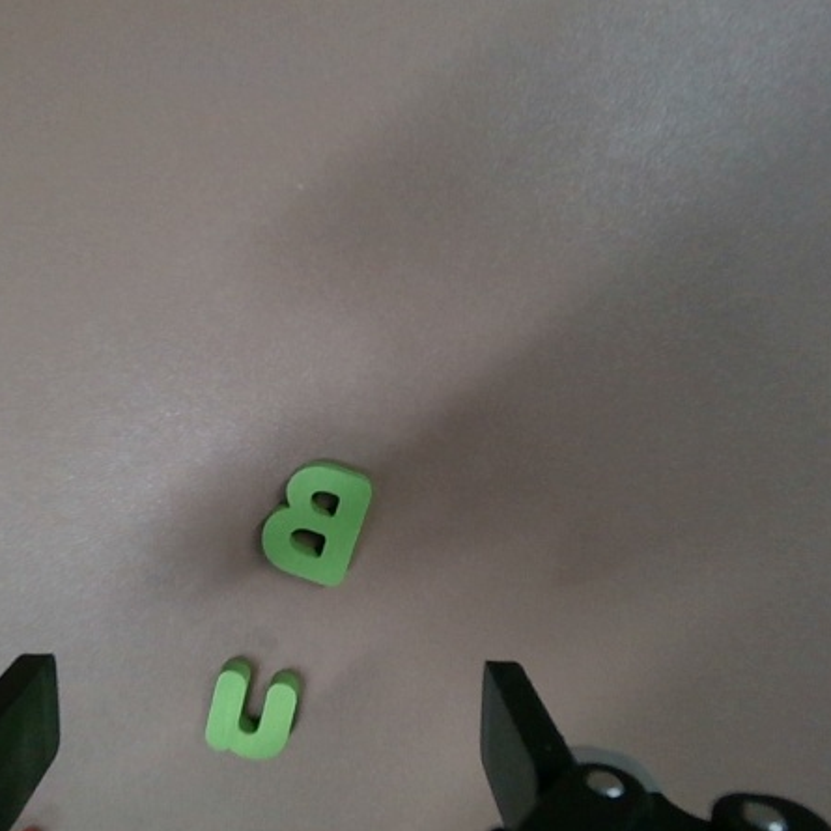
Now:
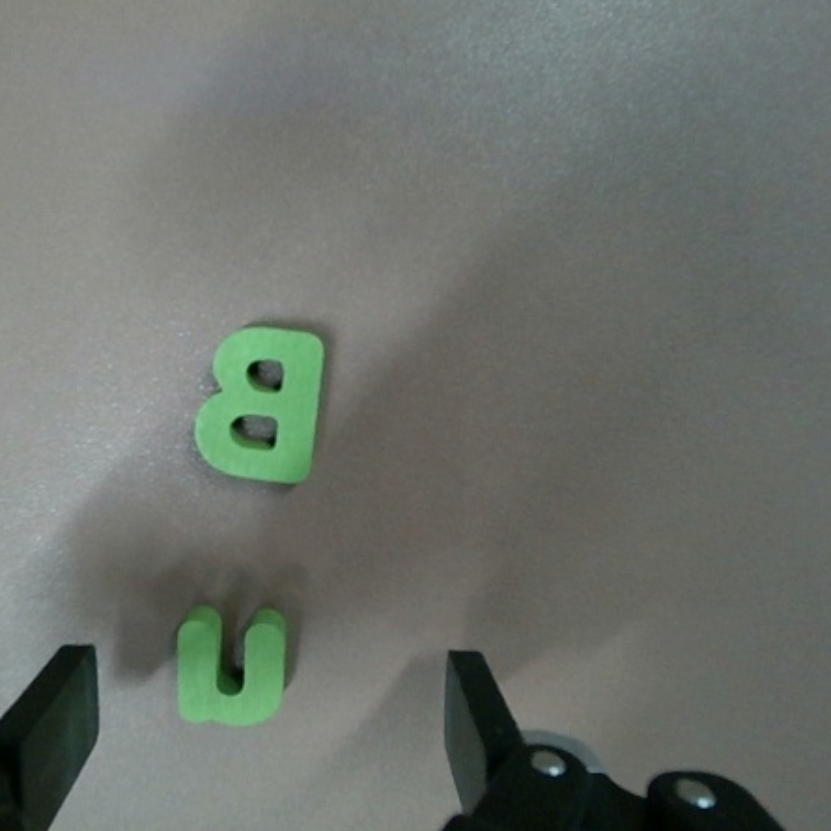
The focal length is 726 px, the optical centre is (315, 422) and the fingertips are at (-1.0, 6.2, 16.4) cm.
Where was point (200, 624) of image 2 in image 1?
[234, 674]
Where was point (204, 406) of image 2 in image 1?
[274, 515]
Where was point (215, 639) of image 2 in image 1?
[244, 688]
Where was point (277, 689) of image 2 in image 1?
[284, 733]
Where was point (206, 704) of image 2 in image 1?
[226, 738]
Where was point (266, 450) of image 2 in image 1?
[313, 557]
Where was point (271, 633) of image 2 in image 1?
[287, 691]
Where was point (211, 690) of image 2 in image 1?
[233, 727]
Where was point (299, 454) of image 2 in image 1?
[338, 565]
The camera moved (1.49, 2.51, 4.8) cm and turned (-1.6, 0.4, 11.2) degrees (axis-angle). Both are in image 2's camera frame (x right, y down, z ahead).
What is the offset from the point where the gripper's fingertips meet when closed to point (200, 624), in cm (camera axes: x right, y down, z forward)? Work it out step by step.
Same point in image 1: (234, 674)
Lens distortion: small
With the camera's turn undone = (234, 674) rotated by (1.6, -0.4, -11.2) degrees = (278, 663)
Disparity in x = 278 − 200 = 78 px
Pixels from centre = 278 − 315 = -37 px
Depth = (focal length × move right − pixels from centre × move ahead) / disparity = (726 × 1.49 − (-37) × 4.8) / 78 = (1081.74 − (-177.6)) / 78 = 1259.34 / 78 = 16.1 cm
Right of the camera = (x − centre x) × depth / focal length = (200 − 315) × 16.1 / 726 = -2.6 cm
Down from the camera = (y − centre y) × depth / focal length = (624 − 422) × 16.1 / 726 = 4.5 cm
From the fingertips = (right, down, depth) − fingertips = (-2.6, 4.5, 16.1) − (-1.0, 6.2, 16.4) = (-1.6, -1.7, -0.3) cm
Between the fingers? maybe
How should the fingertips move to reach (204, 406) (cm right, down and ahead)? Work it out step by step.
Same point in image 1: (274, 515)
Lens distortion: small
With the camera's turn undone = (274, 515) rotated by (1.6, -0.4, -11.2) degrees = (286, 501)
Disparity in y = 501 − 406 = 95 px
Pixels from centre = 501 − 422 = 79 px
Depth = (focal length × move down − pixels from centre × move ahead) / disparity = (726 × 2.51 − 79 × 4.8) / 95 = (1822.26 − 379.2) / 95 = 1443.06 / 95 = 15.2 cm
Right of the camera = (x − centre x) × depth / focal length = (204 − 315) × 15.2 / 726 = -2.3 cm
Down from the camera = (y − centre y) × depth / focal length = (406 − 422) × 15.2 / 726 = -0.3 cm
From the fingertips = (right, down, depth) − fingertips = (-2.3, -0.3, 15.2) − (-1.0, 6.2, 16.4) = (-1.3, -6.5, -1.2) cm
Between the fingers? no
